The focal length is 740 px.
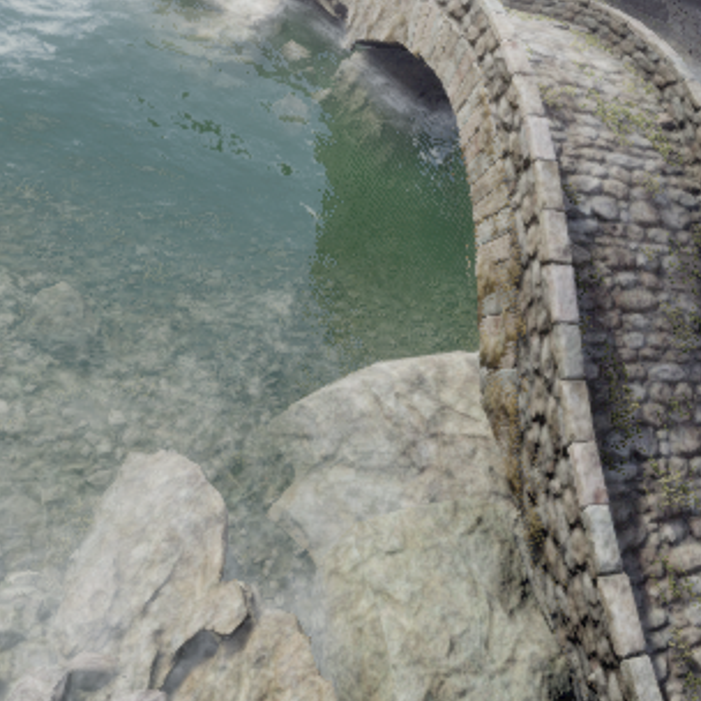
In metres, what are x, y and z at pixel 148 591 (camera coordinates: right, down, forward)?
(-1.88, 2.24, 8.02)

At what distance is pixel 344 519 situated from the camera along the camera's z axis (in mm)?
9491

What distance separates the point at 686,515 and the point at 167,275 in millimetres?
8253

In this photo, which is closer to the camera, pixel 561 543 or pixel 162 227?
pixel 561 543

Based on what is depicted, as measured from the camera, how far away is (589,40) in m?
13.3

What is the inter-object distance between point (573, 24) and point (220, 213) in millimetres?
8335

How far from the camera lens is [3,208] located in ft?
38.8

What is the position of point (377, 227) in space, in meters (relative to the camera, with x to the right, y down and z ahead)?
(0.56, -2.48, 14.45)

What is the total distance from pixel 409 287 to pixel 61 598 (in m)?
7.49

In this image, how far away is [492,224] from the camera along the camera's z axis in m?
10.3

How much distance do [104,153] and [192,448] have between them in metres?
6.22

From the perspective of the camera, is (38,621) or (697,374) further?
(697,374)

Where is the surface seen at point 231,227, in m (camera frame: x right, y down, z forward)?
(-2.03, -2.23, 13.15)

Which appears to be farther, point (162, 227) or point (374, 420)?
point (162, 227)

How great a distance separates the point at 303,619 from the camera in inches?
347

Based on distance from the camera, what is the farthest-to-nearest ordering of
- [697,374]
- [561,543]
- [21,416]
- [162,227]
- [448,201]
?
[448,201], [162,227], [697,374], [21,416], [561,543]

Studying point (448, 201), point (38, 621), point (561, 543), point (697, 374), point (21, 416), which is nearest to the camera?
point (38, 621)

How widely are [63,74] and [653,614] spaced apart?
43.9 feet

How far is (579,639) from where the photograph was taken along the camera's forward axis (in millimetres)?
8581

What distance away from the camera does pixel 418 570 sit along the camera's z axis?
27.6 ft

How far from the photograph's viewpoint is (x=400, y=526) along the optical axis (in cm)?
875

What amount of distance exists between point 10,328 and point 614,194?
857cm

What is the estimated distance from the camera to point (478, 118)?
1065 cm
